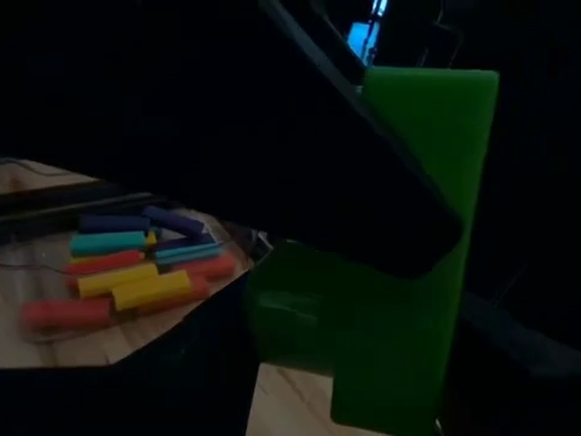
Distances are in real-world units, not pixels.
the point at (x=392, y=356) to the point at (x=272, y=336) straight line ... 23 mm
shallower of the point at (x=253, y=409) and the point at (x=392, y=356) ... the point at (x=392, y=356)
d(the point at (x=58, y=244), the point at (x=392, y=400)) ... 492 mm
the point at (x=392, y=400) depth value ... 72 mm
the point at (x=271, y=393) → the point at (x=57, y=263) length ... 278 mm
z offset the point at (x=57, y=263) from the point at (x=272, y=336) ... 367 mm
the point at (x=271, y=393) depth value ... 375 mm
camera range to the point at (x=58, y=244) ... 469 mm
